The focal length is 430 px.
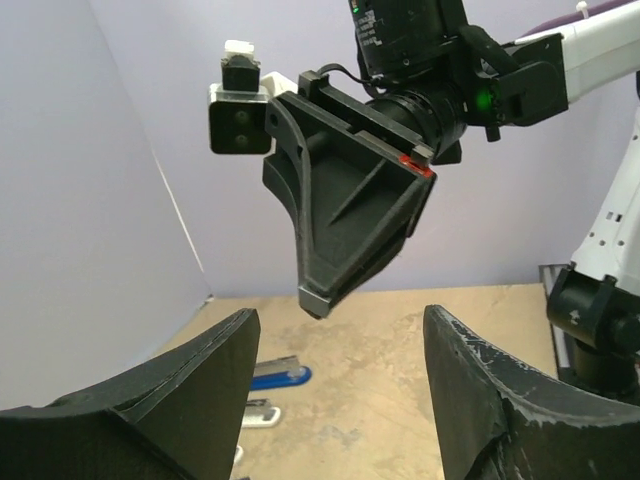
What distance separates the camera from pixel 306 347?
2.395 feet

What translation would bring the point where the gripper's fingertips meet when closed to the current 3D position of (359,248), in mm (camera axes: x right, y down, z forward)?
(11, -22, 46)

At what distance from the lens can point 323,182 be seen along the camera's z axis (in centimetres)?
22.0

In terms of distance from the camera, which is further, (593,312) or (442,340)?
(593,312)

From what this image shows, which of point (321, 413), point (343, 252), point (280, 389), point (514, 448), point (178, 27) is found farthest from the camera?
point (178, 27)

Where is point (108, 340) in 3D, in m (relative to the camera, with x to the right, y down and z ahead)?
(-0.374, 0.180, 0.802)

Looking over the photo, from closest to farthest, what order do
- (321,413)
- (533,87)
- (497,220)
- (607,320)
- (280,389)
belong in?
(533,87), (607,320), (321,413), (280,389), (497,220)

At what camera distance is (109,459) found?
0.063m

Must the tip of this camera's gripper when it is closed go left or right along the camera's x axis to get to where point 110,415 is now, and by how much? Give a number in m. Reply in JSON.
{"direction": "left", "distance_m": 0.038}

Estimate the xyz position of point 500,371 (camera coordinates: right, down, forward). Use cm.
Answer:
(3.7, 2.7, 8.4)

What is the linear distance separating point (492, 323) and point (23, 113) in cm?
79.2

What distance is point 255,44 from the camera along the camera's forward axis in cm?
74.8

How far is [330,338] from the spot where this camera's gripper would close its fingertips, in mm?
605

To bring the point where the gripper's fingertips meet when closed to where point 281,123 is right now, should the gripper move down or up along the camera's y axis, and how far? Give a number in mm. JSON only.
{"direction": "up", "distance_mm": 90}

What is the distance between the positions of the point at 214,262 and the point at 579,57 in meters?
0.847

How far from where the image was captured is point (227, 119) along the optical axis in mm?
282

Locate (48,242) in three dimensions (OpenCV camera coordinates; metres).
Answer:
(-0.426, 0.004, 0.720)

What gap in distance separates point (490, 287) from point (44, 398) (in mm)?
744

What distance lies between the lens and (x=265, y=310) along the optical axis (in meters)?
0.895

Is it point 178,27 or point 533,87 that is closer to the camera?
point 533,87

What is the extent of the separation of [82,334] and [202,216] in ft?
1.073

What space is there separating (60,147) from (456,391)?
0.820 meters

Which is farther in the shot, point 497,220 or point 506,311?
point 497,220

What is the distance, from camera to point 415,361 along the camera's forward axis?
2.030 ft

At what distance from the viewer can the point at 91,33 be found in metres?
0.820

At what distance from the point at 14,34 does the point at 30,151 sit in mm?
176

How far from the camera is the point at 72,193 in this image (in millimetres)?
763
